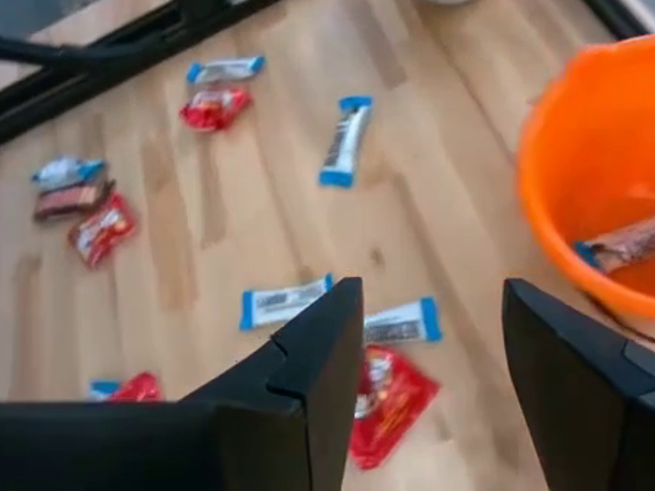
Question: If a spotlight sweeping sideways lit the red candy seen at (211,112) first and then the red packet seen at (396,390), which way was it moving, right or left? Format: JSON
Answer: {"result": "right"}

Question: Moving the red candy seen at (211,112) away from the photo's centre by pushing: which side is the pusher on, right or left? Format: JSON
Answer: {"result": "right"}

Question: In a y-up frame laid over the photo, is the y component of the offset vector from the red packet seen at (396,390) toward the red candy seen at (211,112) positive or negative? Format: JSON
Answer: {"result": "positive"}

